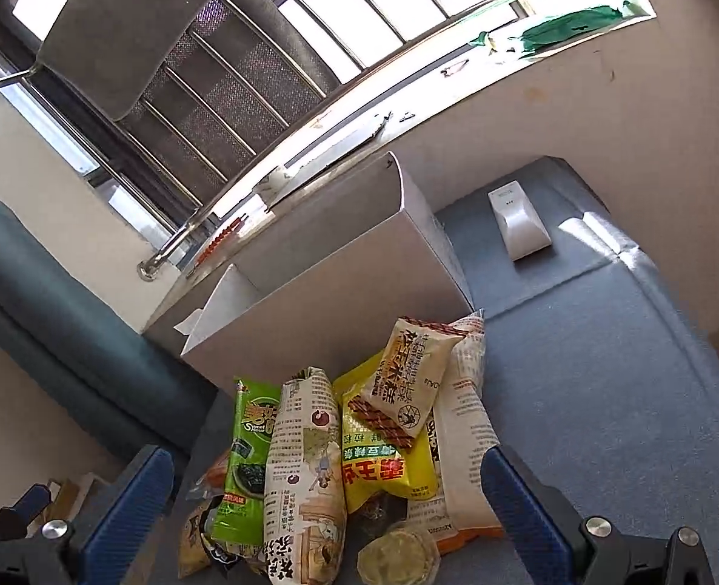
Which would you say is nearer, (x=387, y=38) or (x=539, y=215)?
(x=539, y=215)

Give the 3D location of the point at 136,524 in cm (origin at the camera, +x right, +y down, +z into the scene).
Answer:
(-5.6, 5.7, 6.8)

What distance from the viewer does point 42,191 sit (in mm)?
693

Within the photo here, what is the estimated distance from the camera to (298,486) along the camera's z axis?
207 mm

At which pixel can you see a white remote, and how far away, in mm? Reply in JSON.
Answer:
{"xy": [514, 218], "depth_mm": 340}

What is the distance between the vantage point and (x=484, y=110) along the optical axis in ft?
1.43

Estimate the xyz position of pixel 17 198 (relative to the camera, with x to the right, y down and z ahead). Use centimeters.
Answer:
(-83.0, -27.7, 61.4)

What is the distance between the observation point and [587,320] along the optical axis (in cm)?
23.7

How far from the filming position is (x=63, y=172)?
78.0 centimetres

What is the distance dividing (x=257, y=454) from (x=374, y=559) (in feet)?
0.40

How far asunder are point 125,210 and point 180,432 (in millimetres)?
681

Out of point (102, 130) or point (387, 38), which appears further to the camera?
point (102, 130)

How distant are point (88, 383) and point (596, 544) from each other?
0.89m

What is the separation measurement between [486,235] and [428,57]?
0.70 m

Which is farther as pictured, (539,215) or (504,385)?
(539,215)

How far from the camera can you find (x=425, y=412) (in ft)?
0.69

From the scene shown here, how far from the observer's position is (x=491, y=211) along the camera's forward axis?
1.424ft

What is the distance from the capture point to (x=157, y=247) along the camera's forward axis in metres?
1.00
